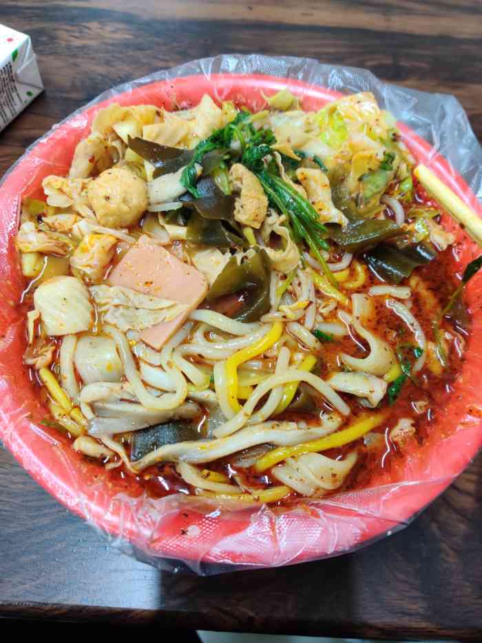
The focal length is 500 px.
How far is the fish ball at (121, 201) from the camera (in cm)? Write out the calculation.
Edges: (117, 166), (117, 229)
Real size: about 3.0 cm
Size in the image = 229 - 166 = 63 px
Depth = focal length * real size / size in the image = 500 * 3.0 / 63 = 23.8 cm
